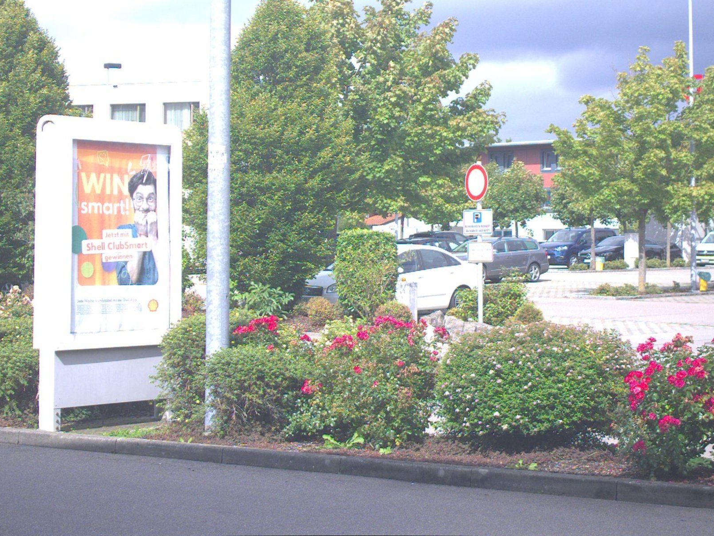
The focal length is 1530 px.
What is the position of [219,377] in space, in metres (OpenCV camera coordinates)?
(-1.05, 0.83, 11.65)

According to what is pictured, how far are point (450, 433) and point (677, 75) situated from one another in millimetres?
29761

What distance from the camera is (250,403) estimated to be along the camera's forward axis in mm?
11598

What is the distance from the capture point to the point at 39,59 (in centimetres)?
3294

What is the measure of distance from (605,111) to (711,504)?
32099 millimetres

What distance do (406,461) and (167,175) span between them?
452 cm

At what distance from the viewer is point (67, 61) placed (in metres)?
33.7

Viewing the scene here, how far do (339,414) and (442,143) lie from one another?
64.7 feet

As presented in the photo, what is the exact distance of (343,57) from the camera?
90.0ft

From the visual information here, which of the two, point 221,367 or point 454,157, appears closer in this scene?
point 221,367

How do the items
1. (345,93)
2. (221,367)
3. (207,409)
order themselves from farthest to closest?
(345,93) > (207,409) > (221,367)

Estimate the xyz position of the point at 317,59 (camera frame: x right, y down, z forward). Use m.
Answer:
(-0.70, -3.62, 26.68)

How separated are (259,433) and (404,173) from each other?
60.0ft

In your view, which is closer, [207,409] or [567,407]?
[567,407]

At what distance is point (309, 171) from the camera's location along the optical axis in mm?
26372

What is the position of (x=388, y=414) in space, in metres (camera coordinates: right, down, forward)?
(0.22, 1.03, 10.88)

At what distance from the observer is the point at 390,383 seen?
10967 mm

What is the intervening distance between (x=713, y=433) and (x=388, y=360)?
2.65 metres

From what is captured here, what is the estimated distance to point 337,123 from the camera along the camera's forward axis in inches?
1051

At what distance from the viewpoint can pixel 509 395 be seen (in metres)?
10.2

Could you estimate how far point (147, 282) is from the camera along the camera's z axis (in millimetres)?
13607

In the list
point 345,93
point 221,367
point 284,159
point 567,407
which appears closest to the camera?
point 567,407

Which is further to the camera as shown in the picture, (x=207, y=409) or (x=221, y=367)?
(x=207, y=409)
